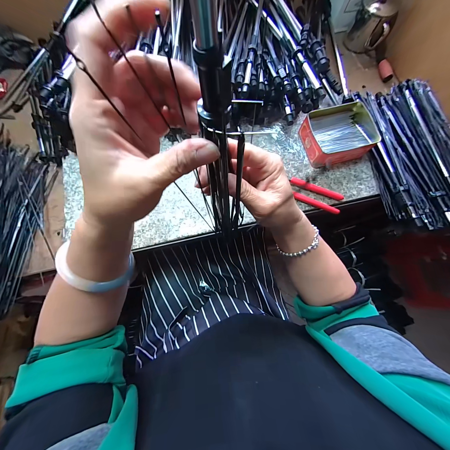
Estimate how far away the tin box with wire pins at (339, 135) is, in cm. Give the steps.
Edges: (302, 144), (374, 122)
Actual size ≈ 15.2 cm
Size in the image = √((374 - 302)² + (144 - 122)²) = 75 px
Focal length ≈ 190 px
Distance = focal length · actual size / size in the image = 190 · 15.2 / 75 = 38.5 cm
